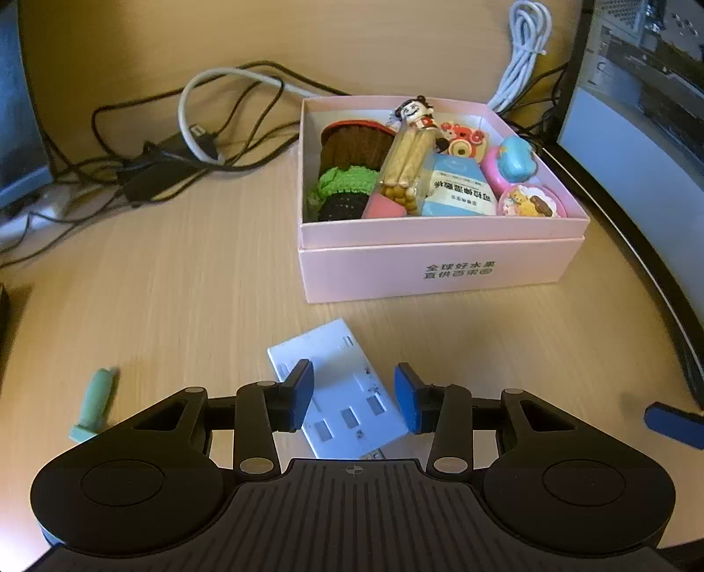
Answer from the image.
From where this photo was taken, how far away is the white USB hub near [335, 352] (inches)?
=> 6.9 in
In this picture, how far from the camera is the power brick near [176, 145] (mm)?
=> 271 mm
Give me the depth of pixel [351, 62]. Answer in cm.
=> 28.8 cm
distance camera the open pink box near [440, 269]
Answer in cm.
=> 20.1 cm
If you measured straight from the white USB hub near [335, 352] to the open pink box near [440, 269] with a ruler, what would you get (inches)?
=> 3.3 in
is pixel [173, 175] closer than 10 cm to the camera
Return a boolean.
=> false
